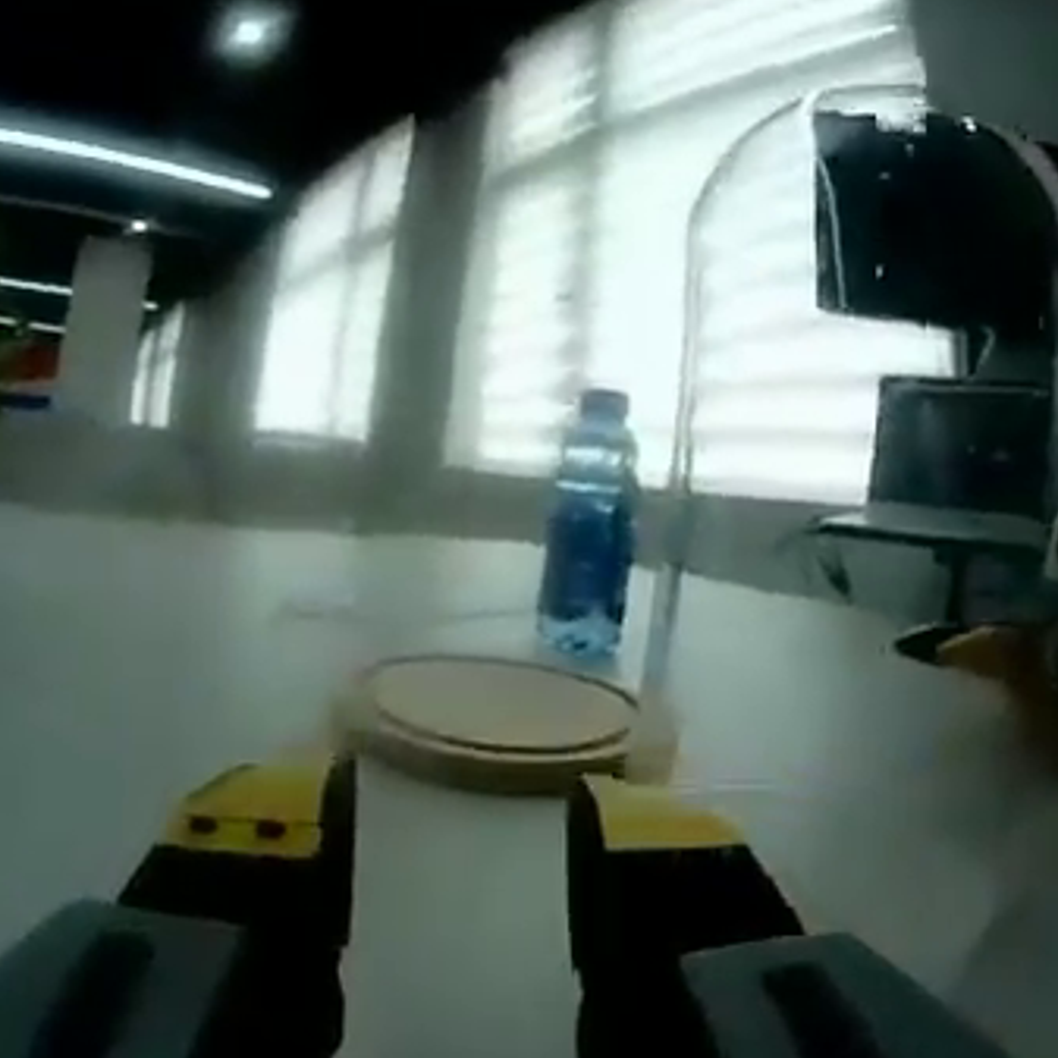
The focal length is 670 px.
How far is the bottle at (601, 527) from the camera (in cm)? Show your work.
Real size ≈ 6.7 cm
Opposite edges: (547, 520), (631, 531)
Size in the image = √((631 - 547)² + (531 - 520)²) = 85 px
Depth = focal length × real size / size in the image = 670 × 6.7 / 85 = 52.8 cm
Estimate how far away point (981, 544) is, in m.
0.680
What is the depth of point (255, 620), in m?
0.543
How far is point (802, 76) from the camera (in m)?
1.360
